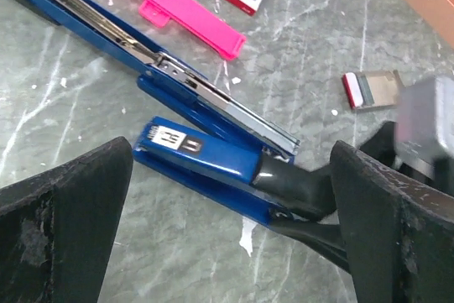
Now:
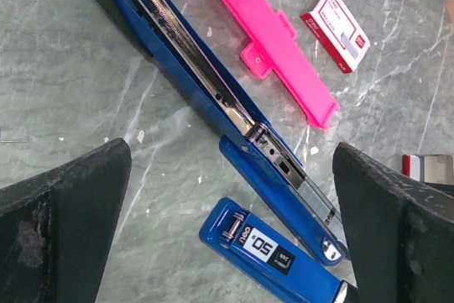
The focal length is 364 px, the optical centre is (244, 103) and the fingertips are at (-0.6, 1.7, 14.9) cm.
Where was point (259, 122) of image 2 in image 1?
[159, 53]
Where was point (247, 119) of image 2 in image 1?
[148, 52]
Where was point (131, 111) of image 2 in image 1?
[51, 64]
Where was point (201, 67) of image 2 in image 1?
[98, 21]
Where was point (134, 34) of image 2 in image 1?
[40, 8]
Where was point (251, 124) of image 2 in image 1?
[153, 56]
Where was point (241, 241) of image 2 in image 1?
[149, 137]
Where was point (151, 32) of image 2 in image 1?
[49, 3]
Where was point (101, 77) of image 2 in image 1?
[22, 44]
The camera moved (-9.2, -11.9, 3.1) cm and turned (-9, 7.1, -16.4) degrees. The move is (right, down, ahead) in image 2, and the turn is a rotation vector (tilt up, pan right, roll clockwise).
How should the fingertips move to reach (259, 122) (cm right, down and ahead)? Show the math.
Same point in image 1: (159, 53)
Lens distortion: small
Without the rotation = (159, 53) rotated by (9, -7.1, 16.4) degrees = (134, -40)
Disparity in y = -40 - 122 = -162 px
Pixels from centre = -40 - 103 = -143 px
Depth = (focal length * move down - pixels from centre * move ahead) / disparity = (364 * (-11.9) - (-143) * 3.1) / (-162) = (-4331.6 - (-443.3)) / (-162) = -3888.3 / (-162) = 24.0 cm
Right of the camera = (x - centre x) * depth / focal length = (259 - 244) * 24.0 / 364 = 1.0 cm
Down from the camera = (y - centre y) * depth / focal length = (122 - 103) * 24.0 / 364 = 1.3 cm
From the fingertips = (right, down, depth) - fingertips = (1.0, 1.3, 24.0) - (-0.6, 1.7, 14.9) = (1.6, -0.4, 9.1) cm
Between the fingers? no
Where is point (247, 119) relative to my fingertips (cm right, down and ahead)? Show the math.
Same point in image 1: (148, 52)
Lens distortion: small
Without the rotation = (148, 52) rotated by (9, -7.1, 16.4) degrees = (122, -45)
Disparity in y = -45 - 119 = -164 px
Pixels from centre = -45 - 103 = -148 px
Depth = (focal length * move down - pixels from centre * move ahead) / disparity = (364 * (-11.9) - (-148) * 3.1) / (-164) = (-4331.6 - (-458.8)) / (-164) = -3872.8 / (-164) = 23.6 cm
Right of the camera = (x - centre x) * depth / focal length = (247 - 244) * 23.6 / 364 = 0.2 cm
Down from the camera = (y - centre y) * depth / focal length = (119 - 103) * 23.6 / 364 = 1.0 cm
From the fingertips = (right, down, depth) - fingertips = (0.2, 1.0, 23.6) - (-0.6, 1.7, 14.9) = (0.8, -0.7, 8.7) cm
Between the fingers? no
